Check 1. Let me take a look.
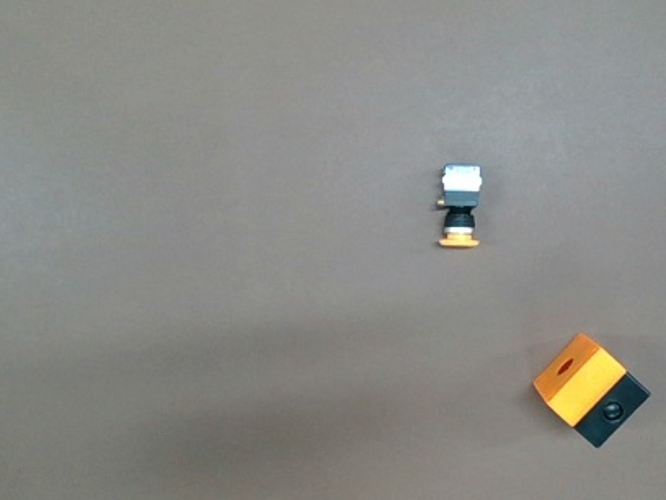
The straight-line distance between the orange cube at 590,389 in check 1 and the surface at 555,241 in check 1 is 6 in.
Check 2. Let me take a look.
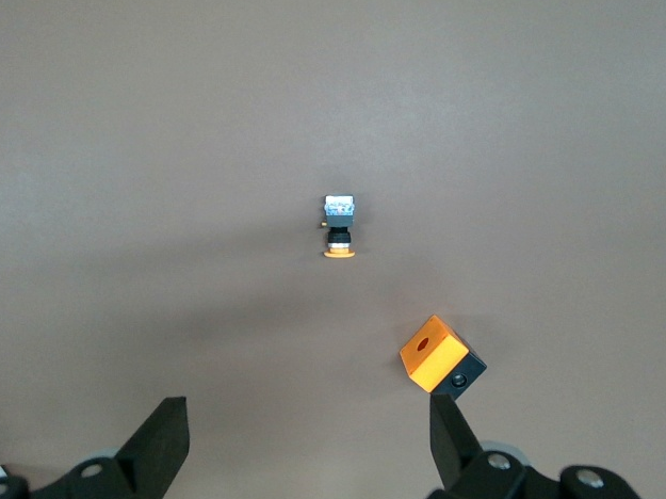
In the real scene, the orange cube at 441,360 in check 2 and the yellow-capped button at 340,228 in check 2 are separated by 8 in, point to point.
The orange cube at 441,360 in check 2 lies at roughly 19 in from the camera.
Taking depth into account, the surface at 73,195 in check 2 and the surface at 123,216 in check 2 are 3 in apart.
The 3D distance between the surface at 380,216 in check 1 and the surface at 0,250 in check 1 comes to 15 in.
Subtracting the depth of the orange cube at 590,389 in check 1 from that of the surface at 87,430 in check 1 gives 6 in.
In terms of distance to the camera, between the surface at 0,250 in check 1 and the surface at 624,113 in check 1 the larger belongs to the surface at 0,250 in check 1.
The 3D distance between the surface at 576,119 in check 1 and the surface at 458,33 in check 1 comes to 6 in.
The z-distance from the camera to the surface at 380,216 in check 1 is 25 in.
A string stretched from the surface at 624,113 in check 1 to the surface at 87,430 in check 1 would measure 25 in.
